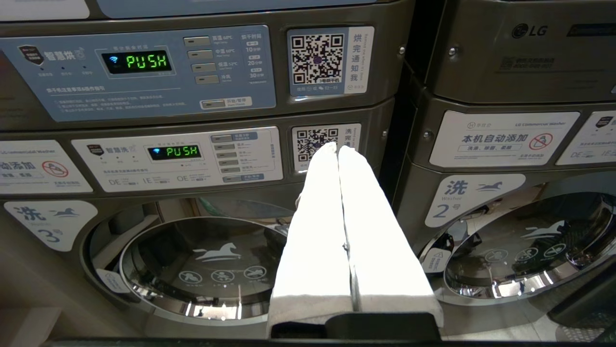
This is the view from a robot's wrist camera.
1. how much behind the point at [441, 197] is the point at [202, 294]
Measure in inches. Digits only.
8.2
